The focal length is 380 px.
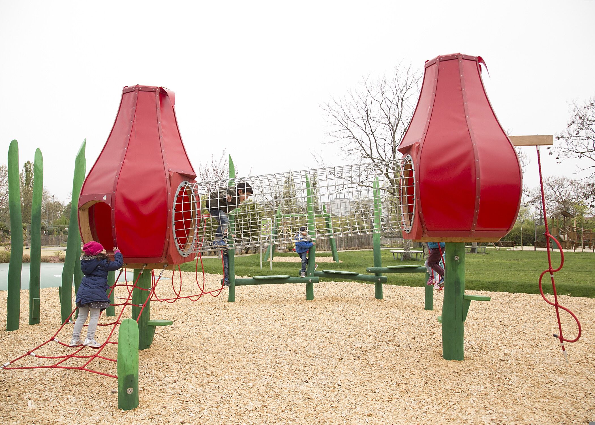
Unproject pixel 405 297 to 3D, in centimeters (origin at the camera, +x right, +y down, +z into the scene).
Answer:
(244, 192, 851)

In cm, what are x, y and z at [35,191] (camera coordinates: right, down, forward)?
(-406, -32, 584)

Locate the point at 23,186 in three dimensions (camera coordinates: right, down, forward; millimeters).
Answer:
(-21191, -2004, 29156)

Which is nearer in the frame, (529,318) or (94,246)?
(94,246)

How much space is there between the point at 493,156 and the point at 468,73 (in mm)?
1031

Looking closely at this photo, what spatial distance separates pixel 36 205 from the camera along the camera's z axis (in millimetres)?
5934

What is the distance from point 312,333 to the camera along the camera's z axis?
5.55m

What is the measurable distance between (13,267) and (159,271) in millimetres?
10699

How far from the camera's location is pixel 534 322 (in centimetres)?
618

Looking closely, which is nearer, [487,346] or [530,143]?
[530,143]

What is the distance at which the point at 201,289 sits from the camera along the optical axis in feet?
31.7

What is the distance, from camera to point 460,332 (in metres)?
4.22

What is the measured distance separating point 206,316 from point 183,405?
3.58 metres

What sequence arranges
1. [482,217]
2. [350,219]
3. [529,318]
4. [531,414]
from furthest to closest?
[529,318], [350,219], [482,217], [531,414]

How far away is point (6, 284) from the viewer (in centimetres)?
1120

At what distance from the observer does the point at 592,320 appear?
20.7ft

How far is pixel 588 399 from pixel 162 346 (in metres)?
4.61

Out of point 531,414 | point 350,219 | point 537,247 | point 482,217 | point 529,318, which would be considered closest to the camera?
point 531,414

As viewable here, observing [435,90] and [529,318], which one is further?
[529,318]

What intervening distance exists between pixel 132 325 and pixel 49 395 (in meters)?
1.12

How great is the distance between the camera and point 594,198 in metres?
16.6

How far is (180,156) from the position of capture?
4488mm

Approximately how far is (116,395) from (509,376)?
12.7ft
